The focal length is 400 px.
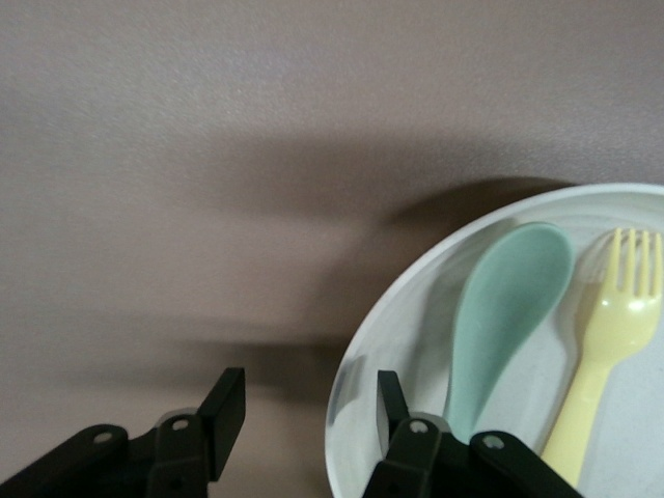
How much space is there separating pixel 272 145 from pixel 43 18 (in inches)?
3.46

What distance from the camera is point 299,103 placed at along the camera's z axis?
148mm

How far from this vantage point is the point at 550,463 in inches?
7.22

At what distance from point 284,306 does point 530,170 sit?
11.2 centimetres

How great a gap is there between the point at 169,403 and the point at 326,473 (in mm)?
79

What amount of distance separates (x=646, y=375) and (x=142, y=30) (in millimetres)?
249

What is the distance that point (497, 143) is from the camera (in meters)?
0.154

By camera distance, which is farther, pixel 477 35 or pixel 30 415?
pixel 30 415

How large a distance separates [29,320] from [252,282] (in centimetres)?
9.2

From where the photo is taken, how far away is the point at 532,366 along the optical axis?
175 millimetres

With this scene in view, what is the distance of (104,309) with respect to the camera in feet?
0.532

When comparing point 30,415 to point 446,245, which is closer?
point 446,245

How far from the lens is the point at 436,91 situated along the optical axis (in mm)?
149

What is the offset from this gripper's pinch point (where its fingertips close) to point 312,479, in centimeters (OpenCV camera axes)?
(0.0, 4.4, 2.2)

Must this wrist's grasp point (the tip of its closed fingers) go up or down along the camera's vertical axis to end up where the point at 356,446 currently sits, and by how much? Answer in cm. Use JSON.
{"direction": "down", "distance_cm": 2.2}

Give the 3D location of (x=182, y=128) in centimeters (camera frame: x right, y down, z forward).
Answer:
(-5.7, -4.6, 14.8)

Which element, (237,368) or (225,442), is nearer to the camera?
(225,442)

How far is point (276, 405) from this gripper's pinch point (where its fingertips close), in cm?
2.0

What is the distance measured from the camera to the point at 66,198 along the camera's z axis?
0.152 m

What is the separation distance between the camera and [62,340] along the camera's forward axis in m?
0.165

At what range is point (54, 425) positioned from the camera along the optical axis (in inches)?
6.82

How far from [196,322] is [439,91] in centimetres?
13.2

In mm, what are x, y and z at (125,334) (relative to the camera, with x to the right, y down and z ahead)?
(-87, 34, 165)

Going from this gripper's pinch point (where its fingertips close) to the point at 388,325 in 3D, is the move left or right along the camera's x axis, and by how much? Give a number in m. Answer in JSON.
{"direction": "right", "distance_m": 0.032}

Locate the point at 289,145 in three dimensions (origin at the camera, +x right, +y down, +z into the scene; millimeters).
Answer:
(-17, -41, 151)
